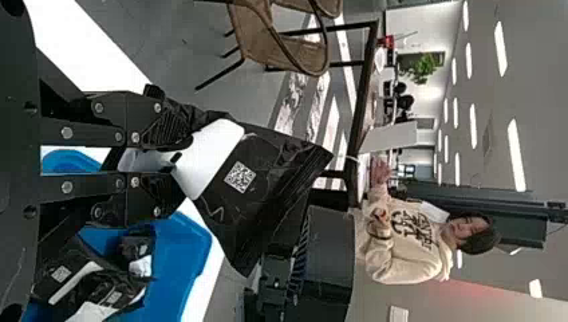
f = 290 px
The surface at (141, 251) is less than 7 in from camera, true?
No.
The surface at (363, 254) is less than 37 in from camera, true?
No.
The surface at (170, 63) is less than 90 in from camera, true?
Yes.
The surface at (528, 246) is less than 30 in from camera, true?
No.
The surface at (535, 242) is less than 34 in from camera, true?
No.
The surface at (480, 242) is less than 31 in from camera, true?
No.
